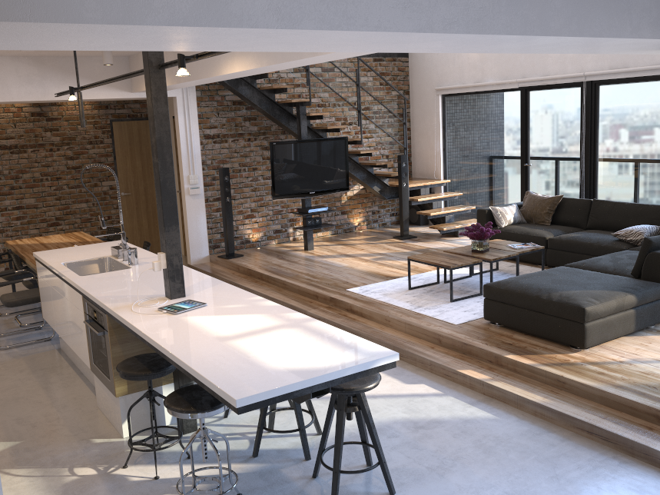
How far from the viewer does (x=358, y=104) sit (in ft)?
30.4

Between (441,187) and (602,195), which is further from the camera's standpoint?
(441,187)

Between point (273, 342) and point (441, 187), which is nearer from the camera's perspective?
point (273, 342)

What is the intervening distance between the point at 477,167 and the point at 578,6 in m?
7.33

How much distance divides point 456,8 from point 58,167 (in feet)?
28.2

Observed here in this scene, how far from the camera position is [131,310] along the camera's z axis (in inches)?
159

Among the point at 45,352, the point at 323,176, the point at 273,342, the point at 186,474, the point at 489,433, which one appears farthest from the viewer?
the point at 323,176

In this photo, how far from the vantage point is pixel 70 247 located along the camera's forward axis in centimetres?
684

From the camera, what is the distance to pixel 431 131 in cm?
1068

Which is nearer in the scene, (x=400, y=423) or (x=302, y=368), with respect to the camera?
(x=302, y=368)

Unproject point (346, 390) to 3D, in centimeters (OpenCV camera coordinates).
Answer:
(9, 72, 345)

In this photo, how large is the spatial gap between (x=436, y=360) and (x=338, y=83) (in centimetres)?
495

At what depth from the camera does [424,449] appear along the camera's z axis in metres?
4.09

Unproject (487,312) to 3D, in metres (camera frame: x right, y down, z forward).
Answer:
(1.32, 0.54, 5.72)

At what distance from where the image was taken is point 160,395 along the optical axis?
158 inches

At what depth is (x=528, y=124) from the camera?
30.1ft

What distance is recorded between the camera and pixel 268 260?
8806 mm

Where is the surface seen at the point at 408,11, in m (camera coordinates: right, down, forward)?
(0.27, -0.82, 2.35)

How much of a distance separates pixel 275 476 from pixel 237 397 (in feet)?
4.46

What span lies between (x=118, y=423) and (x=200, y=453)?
67 cm

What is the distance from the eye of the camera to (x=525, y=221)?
8406 millimetres

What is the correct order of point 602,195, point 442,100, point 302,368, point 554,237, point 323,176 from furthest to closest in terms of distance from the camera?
point 442,100
point 323,176
point 602,195
point 554,237
point 302,368

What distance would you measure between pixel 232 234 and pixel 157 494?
221 inches
